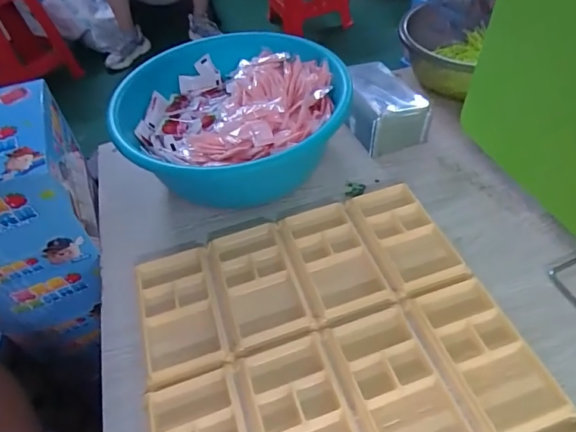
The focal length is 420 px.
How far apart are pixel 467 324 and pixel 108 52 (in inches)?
87.83

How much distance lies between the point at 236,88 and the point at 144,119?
12.3 centimetres

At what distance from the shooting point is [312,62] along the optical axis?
0.54 m

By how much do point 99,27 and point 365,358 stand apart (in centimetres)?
223.1

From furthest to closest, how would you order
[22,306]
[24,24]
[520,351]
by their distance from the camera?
[24,24] > [22,306] > [520,351]

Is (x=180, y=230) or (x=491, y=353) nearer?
(x=491, y=353)

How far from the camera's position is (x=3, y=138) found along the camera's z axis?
0.40 m

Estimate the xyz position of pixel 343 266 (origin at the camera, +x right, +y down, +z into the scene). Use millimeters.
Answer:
(59, 54, 445)

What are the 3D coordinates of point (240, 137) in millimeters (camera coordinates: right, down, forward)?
(-52, -87, 466)

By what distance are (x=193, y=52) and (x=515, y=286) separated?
483mm

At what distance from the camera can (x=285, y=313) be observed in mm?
410

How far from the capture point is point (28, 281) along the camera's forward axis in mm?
463

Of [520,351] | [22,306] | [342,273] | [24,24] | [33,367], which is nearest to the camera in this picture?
[520,351]

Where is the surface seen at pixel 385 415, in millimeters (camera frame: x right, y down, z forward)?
(79, 161, 342)

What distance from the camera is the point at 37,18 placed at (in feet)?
6.71

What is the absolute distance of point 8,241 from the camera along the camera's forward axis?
16.26 inches

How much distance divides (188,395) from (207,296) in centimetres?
9.6

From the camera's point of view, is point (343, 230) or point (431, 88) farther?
point (431, 88)

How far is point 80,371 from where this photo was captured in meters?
0.61

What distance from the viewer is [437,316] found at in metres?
0.41

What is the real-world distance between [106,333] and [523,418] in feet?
1.23

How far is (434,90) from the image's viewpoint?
608mm

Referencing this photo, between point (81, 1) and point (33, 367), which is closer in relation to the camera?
point (33, 367)
